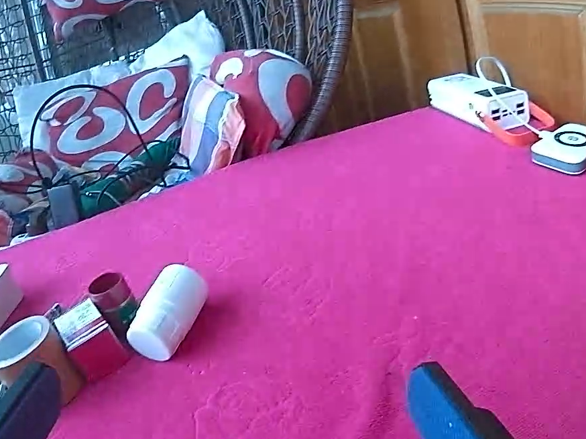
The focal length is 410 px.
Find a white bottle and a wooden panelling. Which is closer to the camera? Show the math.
White bottle: at (172, 303), depth ≈ 25.7 cm
Wooden panelling: at (545, 33), depth ≈ 32.4 cm
Depths: 25.7 < 32.4
Closer: white bottle
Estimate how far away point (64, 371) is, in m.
0.243
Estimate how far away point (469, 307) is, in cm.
20.9
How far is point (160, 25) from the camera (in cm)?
102.0
